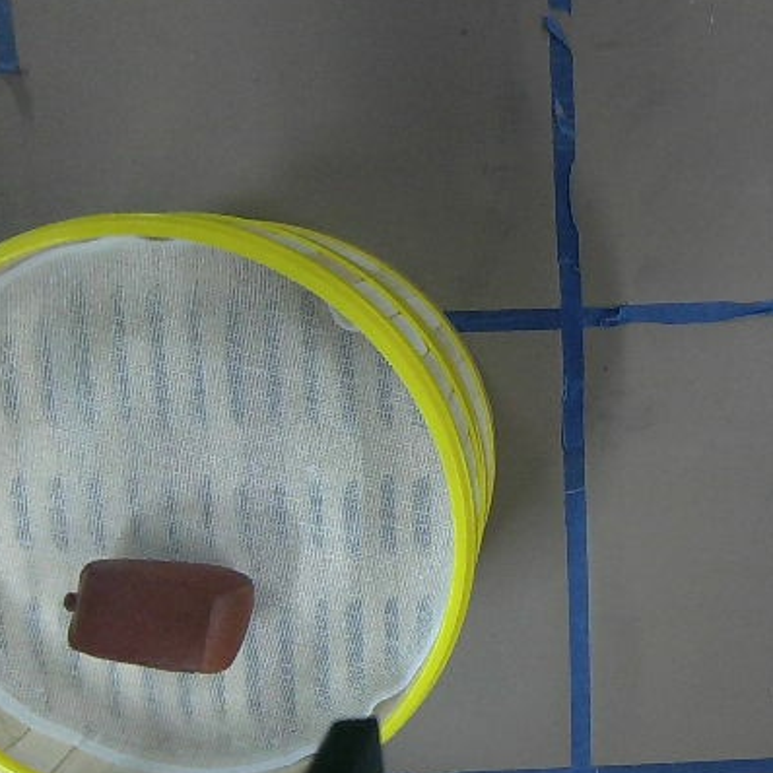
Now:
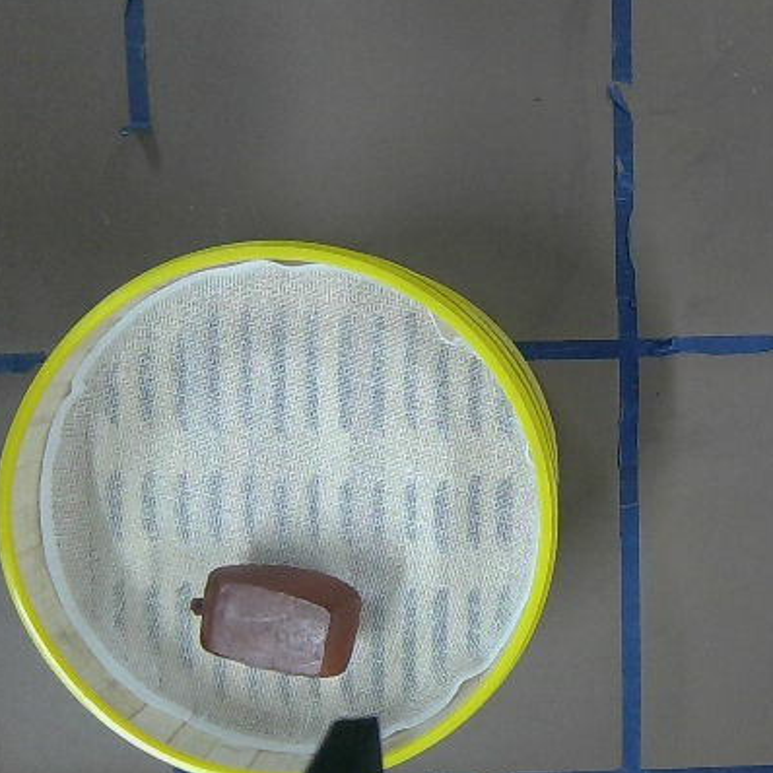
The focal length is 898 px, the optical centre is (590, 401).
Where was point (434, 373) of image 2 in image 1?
[337, 362]
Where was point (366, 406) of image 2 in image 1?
[260, 399]
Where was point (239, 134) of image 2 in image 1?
[120, 77]
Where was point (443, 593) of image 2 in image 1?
[357, 604]
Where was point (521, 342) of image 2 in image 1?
[452, 312]
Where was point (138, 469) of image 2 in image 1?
[5, 471]
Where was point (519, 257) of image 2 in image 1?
[446, 216]
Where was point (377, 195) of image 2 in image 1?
[282, 146]
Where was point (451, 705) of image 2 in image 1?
hidden
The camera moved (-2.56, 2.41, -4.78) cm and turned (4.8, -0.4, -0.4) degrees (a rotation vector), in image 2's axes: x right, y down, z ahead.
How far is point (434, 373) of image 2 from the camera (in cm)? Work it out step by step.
In image 1: (337, 362)
Lens distortion: small
Without the rotation = (337, 362) rotated by (-4.8, 0.4, 0.4) degrees = (344, 436)
Disparity in x = 344 - 434 = -90 px
Pixels from centre = 344 - 590 = -246 px
Depth = (focal length * move right - pixels from centre * move ahead) / disparity = (898 * (-2.56) - (-246) * (-4.78)) / (-90) = (-2298.88 - 1175.88) / (-90) = -3474.76 / (-90) = 38.6 cm
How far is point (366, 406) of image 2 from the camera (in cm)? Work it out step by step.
In image 1: (260, 399)
Lens distortion: small
Without the rotation = (260, 399) rotated by (-4.8, 0.4, 0.4) degrees = (266, 472)
Disparity in x = 266 - 366 = -100 px
Pixels from centre = 266 - 590 = -324 px
Depth = (focal length * move right - pixels from centre * move ahead) / disparity = (898 * (-2.56) - (-324) * (-4.78)) / (-100) = (-2298.88 - 1548.72) / (-100) = -3847.6 / (-100) = 38.5 cm
